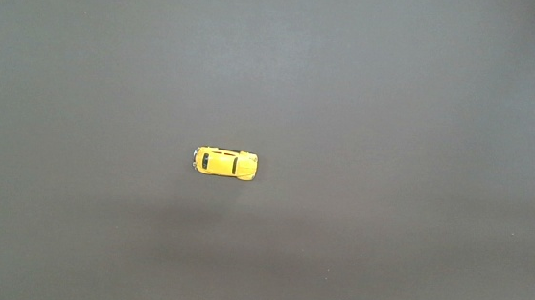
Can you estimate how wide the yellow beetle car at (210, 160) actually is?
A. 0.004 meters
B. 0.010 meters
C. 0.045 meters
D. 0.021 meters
C. 0.045 meters

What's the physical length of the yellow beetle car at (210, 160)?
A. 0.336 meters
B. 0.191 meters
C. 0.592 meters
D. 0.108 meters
D. 0.108 meters

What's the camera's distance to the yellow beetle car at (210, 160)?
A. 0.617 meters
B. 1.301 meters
A. 0.617 meters

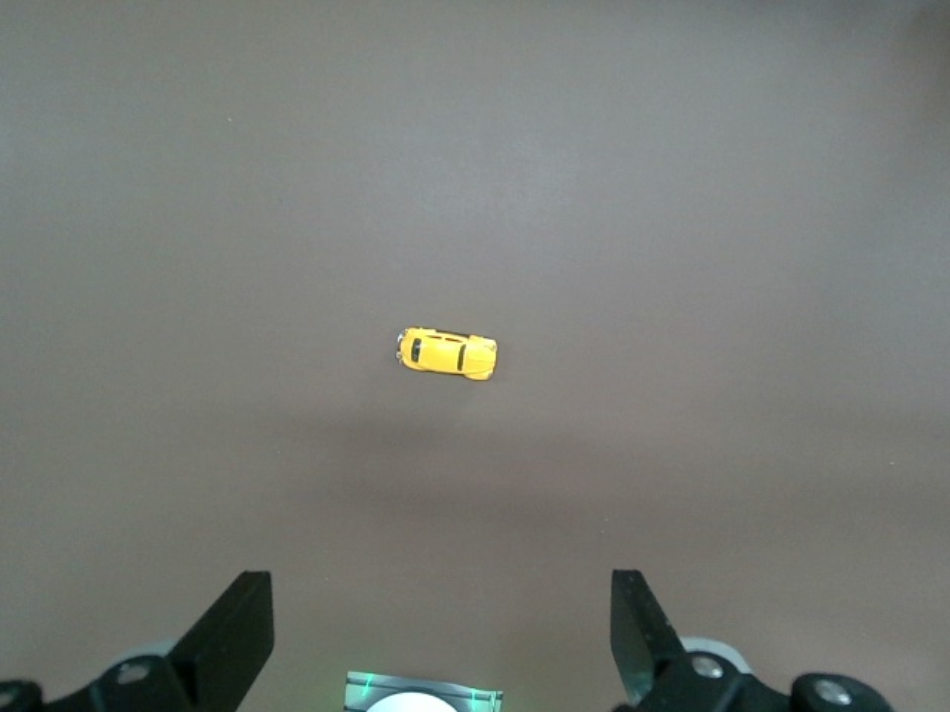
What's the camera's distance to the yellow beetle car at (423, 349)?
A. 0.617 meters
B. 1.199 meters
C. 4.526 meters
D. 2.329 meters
A. 0.617 meters

